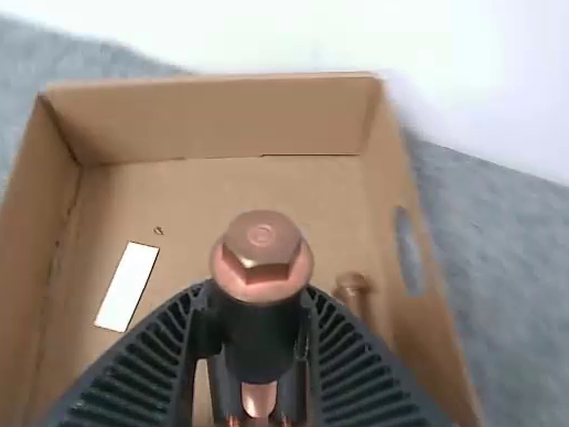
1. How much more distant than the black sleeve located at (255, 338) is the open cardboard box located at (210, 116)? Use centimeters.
Approx. 17.8 centimeters
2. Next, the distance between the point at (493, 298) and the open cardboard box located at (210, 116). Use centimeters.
Approx. 19.2 centimeters
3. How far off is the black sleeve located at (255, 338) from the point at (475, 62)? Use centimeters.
Approx. 23.8 centimeters
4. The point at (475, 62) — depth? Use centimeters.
Approx. 28.5 centimeters
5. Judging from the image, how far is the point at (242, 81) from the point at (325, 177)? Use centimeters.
Approx. 8.5 centimeters
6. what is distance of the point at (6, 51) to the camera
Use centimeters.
Approx. 37.8 centimeters
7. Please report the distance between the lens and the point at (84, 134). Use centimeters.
Approx. 29.4 centimeters
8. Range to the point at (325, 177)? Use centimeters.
Approx. 31.9 centimeters
